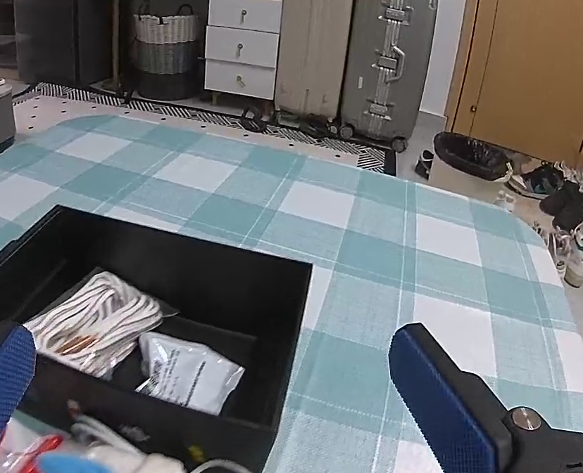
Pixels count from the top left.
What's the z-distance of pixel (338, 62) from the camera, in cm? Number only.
173.1

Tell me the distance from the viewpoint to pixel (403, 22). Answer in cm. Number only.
155.3

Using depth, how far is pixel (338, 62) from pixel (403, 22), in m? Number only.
0.337

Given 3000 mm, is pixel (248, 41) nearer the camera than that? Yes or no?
Yes.

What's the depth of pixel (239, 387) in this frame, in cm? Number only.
25.6

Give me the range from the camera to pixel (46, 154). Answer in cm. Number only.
46.9

